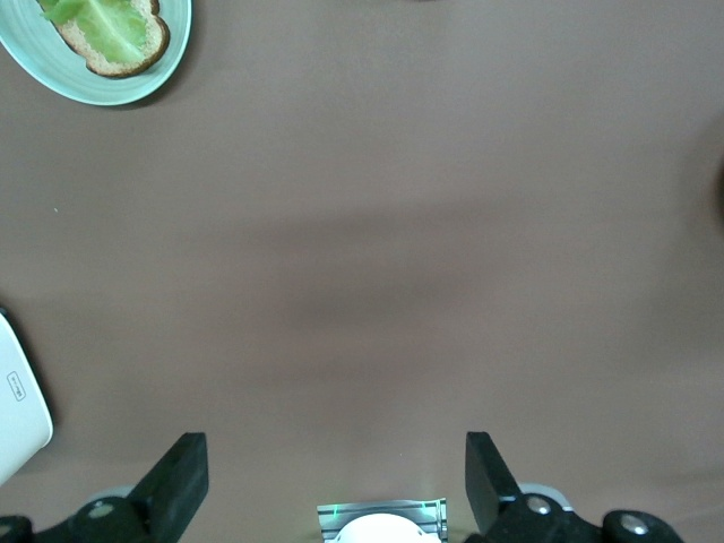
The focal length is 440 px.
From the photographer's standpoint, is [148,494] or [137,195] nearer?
[148,494]

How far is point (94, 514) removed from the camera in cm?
10.2

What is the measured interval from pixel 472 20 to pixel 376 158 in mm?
167

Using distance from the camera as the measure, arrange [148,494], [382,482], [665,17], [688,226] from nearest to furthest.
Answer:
[148,494]
[665,17]
[688,226]
[382,482]

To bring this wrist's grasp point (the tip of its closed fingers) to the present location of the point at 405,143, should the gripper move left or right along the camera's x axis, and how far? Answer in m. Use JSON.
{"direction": "right", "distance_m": 0.054}

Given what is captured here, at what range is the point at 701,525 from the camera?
0.67m

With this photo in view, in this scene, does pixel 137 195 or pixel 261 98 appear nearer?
pixel 261 98

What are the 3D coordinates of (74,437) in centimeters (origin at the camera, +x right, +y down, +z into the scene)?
(-41.6, 23.0, 62.0)

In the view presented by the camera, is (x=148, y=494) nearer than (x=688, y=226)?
Yes

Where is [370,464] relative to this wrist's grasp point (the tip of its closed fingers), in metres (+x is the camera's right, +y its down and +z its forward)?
(0.017, 0.210, 0.469)

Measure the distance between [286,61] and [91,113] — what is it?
0.22 meters

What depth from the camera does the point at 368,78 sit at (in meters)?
0.46

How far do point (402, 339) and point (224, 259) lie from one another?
242mm

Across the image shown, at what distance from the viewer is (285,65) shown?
45.5 centimetres

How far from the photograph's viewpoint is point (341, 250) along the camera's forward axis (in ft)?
1.71

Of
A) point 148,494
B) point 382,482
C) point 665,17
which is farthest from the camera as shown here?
point 382,482

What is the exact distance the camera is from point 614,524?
0.313 ft

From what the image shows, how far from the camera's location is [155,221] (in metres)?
0.51

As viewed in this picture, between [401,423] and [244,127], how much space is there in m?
0.43

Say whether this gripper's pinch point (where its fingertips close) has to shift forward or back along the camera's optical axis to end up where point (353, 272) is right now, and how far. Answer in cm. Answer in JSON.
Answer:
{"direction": "forward", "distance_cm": 36.7}

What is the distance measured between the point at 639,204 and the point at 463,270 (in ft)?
0.71

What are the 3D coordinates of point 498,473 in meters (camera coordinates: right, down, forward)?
(0.036, 0.054, 0.119)

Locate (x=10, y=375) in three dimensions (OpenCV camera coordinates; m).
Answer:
(-0.439, 0.122, 0.538)

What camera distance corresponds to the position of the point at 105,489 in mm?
653

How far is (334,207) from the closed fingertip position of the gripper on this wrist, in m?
0.37

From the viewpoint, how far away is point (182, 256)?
0.53m

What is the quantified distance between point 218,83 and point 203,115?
0.127ft
